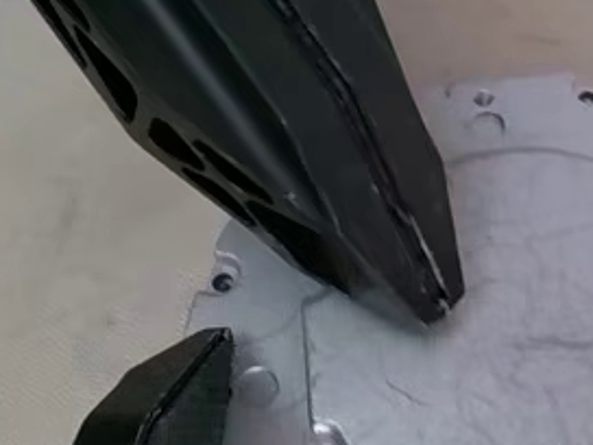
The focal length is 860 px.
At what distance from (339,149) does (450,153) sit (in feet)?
0.095

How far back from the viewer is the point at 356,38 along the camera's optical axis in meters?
0.094

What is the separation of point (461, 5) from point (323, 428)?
4.47 inches

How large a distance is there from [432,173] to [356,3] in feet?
0.068

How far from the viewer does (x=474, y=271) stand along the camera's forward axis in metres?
0.102

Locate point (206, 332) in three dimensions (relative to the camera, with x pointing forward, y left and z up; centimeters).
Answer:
(9.9, 1.0, -1.3)

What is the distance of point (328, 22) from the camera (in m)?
0.093

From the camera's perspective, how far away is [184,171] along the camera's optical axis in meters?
0.103

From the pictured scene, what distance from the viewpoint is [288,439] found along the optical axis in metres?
0.102

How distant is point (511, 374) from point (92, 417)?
46 mm

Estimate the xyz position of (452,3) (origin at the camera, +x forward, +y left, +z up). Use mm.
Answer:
(184, -34, 48)

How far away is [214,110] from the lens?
0.091 m

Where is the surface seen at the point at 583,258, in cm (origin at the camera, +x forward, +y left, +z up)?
(10.1, -3.5, -0.4)

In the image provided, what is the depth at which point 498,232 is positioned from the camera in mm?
104

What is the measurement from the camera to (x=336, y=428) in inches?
3.96

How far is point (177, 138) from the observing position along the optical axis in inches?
3.95

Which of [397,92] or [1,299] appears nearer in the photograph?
[397,92]

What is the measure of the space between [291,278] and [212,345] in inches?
0.73

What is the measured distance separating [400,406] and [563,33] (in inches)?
4.28
